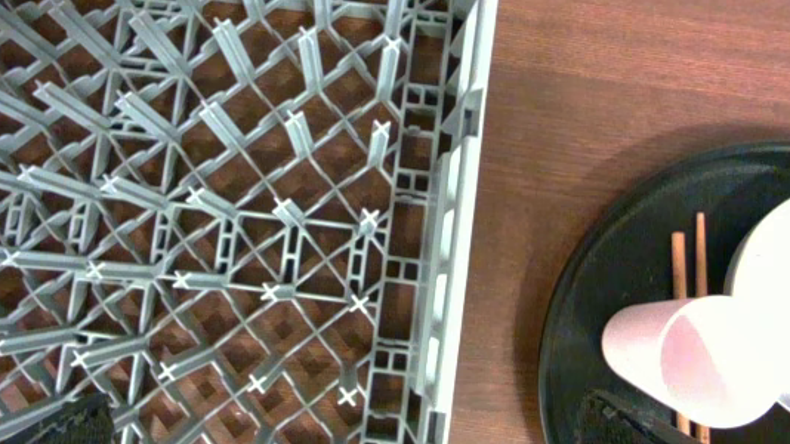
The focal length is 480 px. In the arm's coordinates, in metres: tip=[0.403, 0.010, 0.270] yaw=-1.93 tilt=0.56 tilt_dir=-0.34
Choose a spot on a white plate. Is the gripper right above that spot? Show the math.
White plate: at (772, 277)
Spot straight below the gripper: (352, 330)
Error right in the image ≈ 0.325 m
Error up in the image ≈ 0.043 m
Image right, in the arm's axes = (cos(yaw), sin(yaw)) = (cos(-1.93), sin(-1.93)) = (-0.352, -0.936)
Image up, in the arm's axes = (-sin(yaw), cos(yaw)) = (0.936, -0.352)
Move = error right * image right + error up * image up = 0.325 * (-0.352, -0.936) + 0.043 * (0.936, -0.352) = (-0.074, -0.319) m
Goal = tip + move = (0.403, 0.010) + (-0.074, -0.319) = (0.329, -0.309) m
Length of the move = sqrt((-0.074)^2 + (-0.319)^2) = 0.327 m
Lined up (within 0.02 m)? 0.327 >= 0.02, so no
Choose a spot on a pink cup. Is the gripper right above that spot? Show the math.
Pink cup: at (688, 347)
Spot straight below the gripper: (352, 330)
Error right in the image ≈ 0.206 m
Error up in the image ≈ -0.004 m
Image right, in the arm's axes = (cos(yaw), sin(yaw)) = (cos(-1.93), sin(-1.93)) = (-0.352, -0.936)
Image up, in the arm's axes = (-sin(yaw), cos(yaw)) = (0.936, -0.352)
Move = error right * image right + error up * image up = 0.206 * (-0.352, -0.936) + (-0.004) * (0.936, -0.352) = (-0.076, -0.191) m
Goal = tip + move = (0.403, 0.010) + (-0.076, -0.191) = (0.327, -0.181) m
Length of the move = sqrt((-0.076)^2 + (-0.191)^2) = 0.206 m
Lined up (within 0.02 m)? 0.206 >= 0.02, so no
